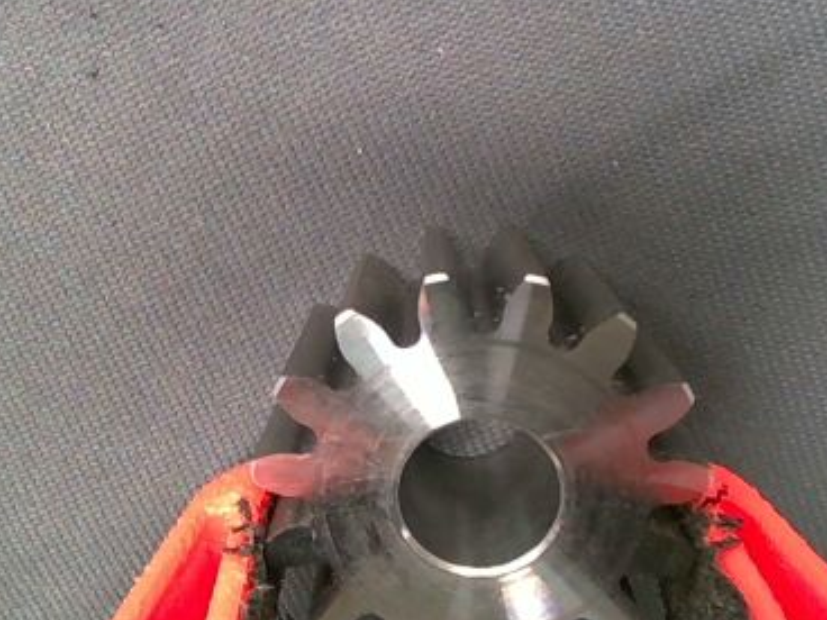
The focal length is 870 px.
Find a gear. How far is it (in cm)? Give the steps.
Position in the image: (482, 481)
Edges: (322, 554), (684, 389)
Size in pixels = √((684 − 322)² + (554 − 389)²) = 398 px
True size ≈ 3.7 cm
Depth = focal length × true size / size in pixels = 870 × 3.7 / 398 = 8.1 cm
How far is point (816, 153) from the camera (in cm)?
9.5
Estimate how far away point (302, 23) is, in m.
0.094
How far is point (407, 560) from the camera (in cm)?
8.0
